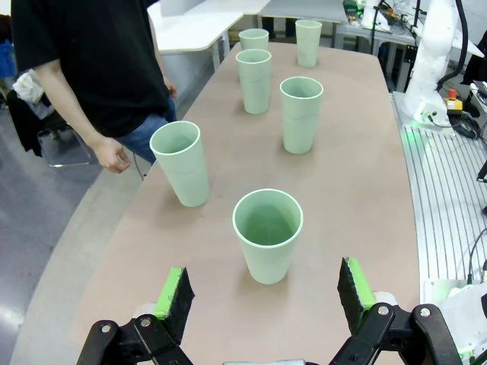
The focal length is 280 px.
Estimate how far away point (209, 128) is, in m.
0.721
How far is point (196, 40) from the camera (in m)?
1.195
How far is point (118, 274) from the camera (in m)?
0.472
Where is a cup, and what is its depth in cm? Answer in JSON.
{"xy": [185, 155], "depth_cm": 43.9}
